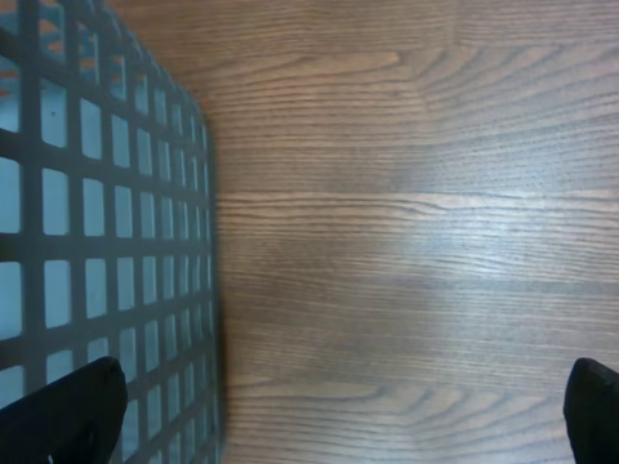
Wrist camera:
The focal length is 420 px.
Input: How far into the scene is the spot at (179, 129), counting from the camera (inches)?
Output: 11.9 in
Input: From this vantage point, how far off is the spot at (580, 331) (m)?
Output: 0.316 m
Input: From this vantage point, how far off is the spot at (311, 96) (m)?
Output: 0.370 m
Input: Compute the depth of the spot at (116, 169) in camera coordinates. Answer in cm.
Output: 21.7 cm
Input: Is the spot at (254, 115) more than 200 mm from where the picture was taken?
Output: Yes
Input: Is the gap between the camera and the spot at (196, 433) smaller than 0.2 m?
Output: No
